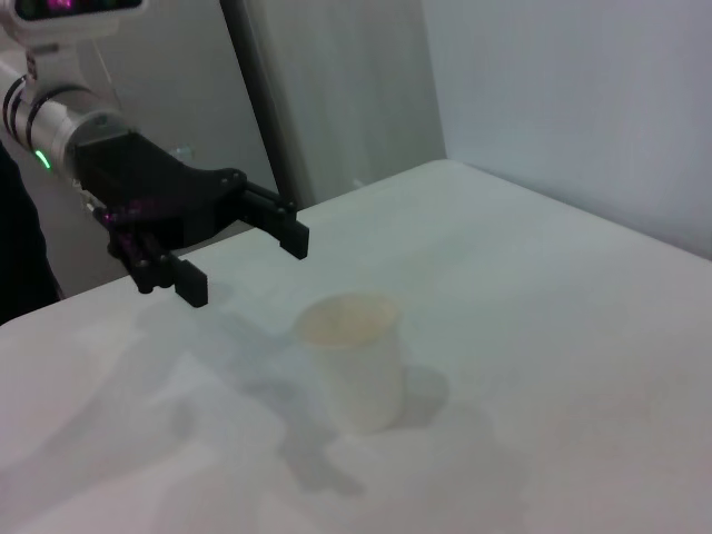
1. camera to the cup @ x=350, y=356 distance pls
44.0 cm, roughly.
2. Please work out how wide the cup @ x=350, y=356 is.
Something like 6.0 cm.
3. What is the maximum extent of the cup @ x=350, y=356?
Roughly 10.3 cm.
